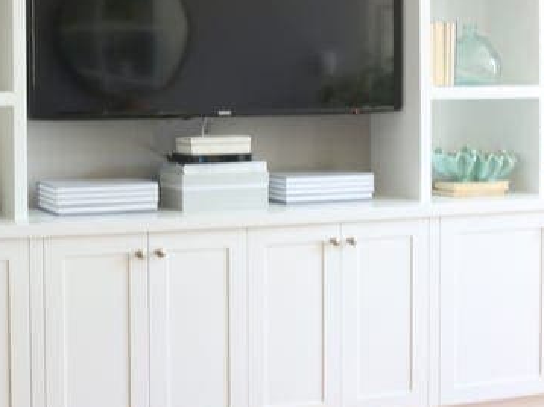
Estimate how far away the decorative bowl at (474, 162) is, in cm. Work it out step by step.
Endpoints: (431, 165), (515, 165)
Actual size ≈ 30.4 cm
Apparent size = 515 − 431 = 84 px
Focal length ≈ 1300 px
Distance = focal length × actual size ÷ apparent size = 1300 × 30.4 ÷ 84 = 470.5 cm
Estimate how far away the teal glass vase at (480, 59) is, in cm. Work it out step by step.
Endpoints: (473, 26), (473, 86)
Actual size ≈ 21.6 cm
Apparent size = 86 − 26 = 60 px
Distance = focal length × actual size ÷ apparent size = 1300 × 21.6 ÷ 60 = 468.0 cm
